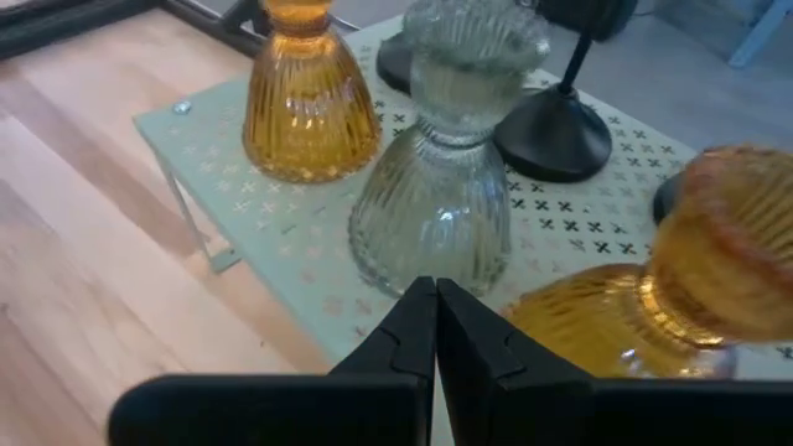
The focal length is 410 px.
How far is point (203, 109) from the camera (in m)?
0.214
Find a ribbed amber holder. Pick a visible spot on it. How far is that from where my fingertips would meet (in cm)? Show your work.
Where the fingertips would meet: at (437, 295), depth: about 10.9 cm
Ribbed amber holder: at (312, 125), depth: about 18.1 cm
Ahead = object depth - fingertip depth = 18.1 - 10.9 = 7.2 cm
Right of the fingertips: about -4.8 cm
Down from the fingertips: about -6.3 cm
Total distance = sqrt(ahead^2 + right^2 + down^2) = sqrt(7.2^2 + (-4.8)^2 + (-6.3)^2) = 10.7 cm
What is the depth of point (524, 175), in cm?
20.3
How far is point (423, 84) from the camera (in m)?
0.109
